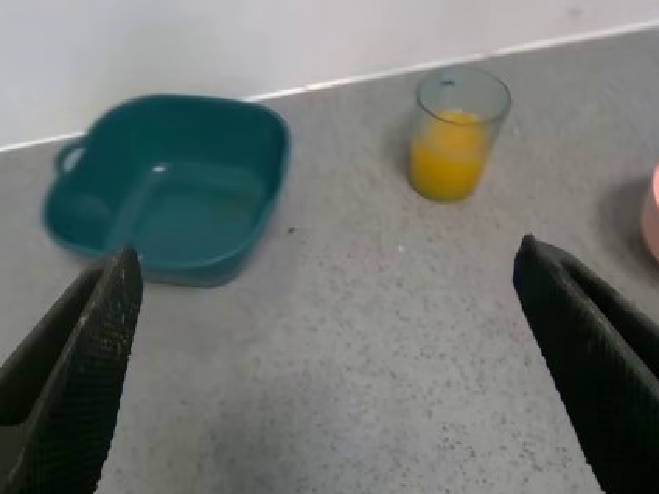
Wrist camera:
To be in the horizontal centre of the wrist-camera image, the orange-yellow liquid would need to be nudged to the left.
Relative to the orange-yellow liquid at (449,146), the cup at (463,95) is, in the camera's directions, 2.3 cm right, 5.8 cm up and 2.8 cm forward.
